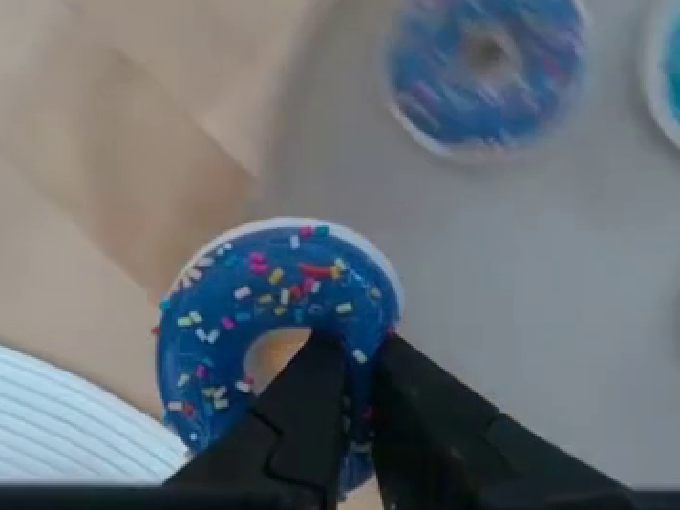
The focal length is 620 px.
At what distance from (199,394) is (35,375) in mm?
108

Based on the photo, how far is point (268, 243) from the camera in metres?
0.103

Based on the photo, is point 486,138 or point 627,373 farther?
point 627,373

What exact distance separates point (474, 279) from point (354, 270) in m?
0.079

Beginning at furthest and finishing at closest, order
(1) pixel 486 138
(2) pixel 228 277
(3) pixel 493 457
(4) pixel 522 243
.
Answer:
(4) pixel 522 243, (1) pixel 486 138, (2) pixel 228 277, (3) pixel 493 457

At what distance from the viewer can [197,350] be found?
10.4 cm

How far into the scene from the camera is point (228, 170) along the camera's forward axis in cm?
17.6

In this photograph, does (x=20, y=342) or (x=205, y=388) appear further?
(x=20, y=342)

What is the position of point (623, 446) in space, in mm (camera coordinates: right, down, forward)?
(81, 55, 181)

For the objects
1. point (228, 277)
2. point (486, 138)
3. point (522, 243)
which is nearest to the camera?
point (228, 277)

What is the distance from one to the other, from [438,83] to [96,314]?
12.0 centimetres

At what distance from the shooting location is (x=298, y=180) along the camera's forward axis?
170 millimetres

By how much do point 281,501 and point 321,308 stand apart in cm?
7.0

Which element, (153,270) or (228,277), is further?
(153,270)

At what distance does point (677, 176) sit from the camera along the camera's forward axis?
0.169m

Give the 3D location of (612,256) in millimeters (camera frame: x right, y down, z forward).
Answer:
(74, 1, 173)

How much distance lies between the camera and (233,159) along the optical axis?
17.5cm

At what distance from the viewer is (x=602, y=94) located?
16.6cm

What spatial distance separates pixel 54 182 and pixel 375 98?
97mm

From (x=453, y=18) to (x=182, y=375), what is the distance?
0.104 m

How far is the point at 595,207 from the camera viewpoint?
0.171 meters

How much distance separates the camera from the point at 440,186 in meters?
0.171

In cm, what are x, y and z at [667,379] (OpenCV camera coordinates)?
(9.1, 3.5, 17.8)
